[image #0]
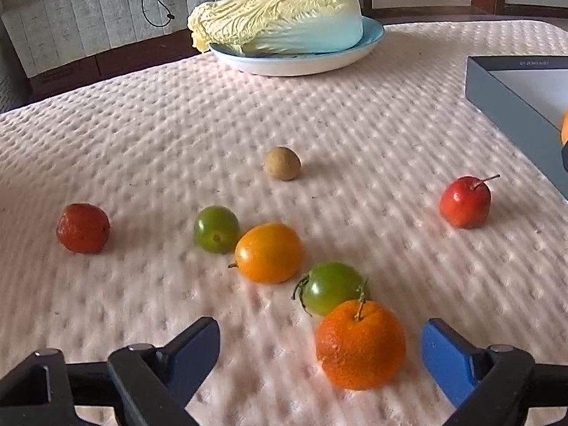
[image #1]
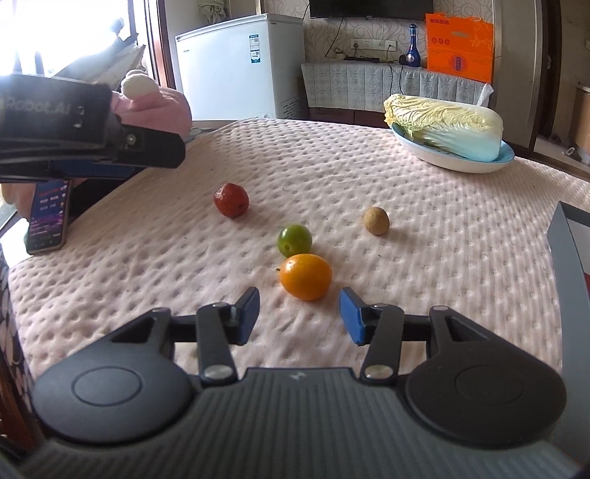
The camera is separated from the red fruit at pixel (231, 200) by 10.0 in.
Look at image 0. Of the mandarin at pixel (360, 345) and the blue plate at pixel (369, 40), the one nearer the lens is the mandarin.
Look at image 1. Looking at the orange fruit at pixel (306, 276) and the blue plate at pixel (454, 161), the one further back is the blue plate.
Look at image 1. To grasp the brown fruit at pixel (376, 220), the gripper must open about 0.9 in.
